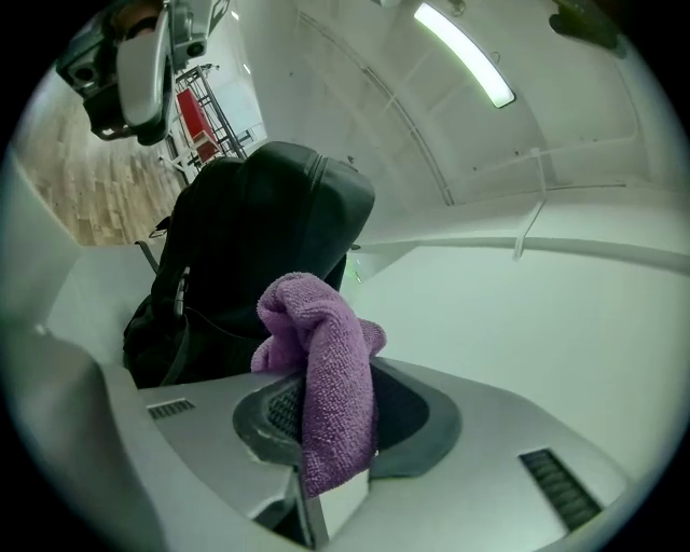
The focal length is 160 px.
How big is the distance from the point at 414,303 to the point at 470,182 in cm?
216.8

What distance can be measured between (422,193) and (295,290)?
3246 mm

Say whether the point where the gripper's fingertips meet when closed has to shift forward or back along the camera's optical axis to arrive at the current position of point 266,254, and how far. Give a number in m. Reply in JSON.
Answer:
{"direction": "forward", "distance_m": 0.043}

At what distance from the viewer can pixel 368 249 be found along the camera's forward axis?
313.5 cm

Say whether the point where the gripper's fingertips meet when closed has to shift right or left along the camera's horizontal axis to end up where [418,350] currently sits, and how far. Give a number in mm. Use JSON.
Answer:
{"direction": "right", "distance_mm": 279}

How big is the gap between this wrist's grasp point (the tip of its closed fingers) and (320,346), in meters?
0.04

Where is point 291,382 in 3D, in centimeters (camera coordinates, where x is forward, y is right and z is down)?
(7.1, -2.9, 5.3)

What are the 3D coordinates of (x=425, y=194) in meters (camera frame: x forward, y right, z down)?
(2.563, 1.377, -1.482)

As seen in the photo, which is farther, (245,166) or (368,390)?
(245,166)

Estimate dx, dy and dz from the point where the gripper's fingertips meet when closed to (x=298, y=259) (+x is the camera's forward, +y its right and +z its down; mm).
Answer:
(44, -41, -70)

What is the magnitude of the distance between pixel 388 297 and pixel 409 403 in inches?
40.42

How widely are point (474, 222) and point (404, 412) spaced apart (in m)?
1.71

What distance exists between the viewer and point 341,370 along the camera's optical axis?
7.2 centimetres

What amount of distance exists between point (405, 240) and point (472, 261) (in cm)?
105.8

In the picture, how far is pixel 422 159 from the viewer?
2.15m

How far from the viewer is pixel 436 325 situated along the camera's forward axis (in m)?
0.63

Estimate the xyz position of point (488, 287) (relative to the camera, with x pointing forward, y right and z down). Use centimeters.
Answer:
(60.9, 64.7, 4.6)

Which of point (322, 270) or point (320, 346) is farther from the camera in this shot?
point (322, 270)

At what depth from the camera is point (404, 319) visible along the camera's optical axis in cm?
77.5

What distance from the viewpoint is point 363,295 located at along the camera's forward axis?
1261 millimetres

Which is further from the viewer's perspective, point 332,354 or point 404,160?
point 404,160

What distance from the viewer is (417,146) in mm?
2046

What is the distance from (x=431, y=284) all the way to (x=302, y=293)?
38.31 inches

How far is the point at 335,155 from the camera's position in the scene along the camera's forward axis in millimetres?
3447

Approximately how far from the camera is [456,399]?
0.158ft

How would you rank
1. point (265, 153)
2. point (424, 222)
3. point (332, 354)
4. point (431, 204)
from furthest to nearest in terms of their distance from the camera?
point (431, 204) > point (424, 222) > point (265, 153) > point (332, 354)

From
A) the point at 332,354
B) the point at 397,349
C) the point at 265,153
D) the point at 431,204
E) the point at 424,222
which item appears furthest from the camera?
the point at 431,204
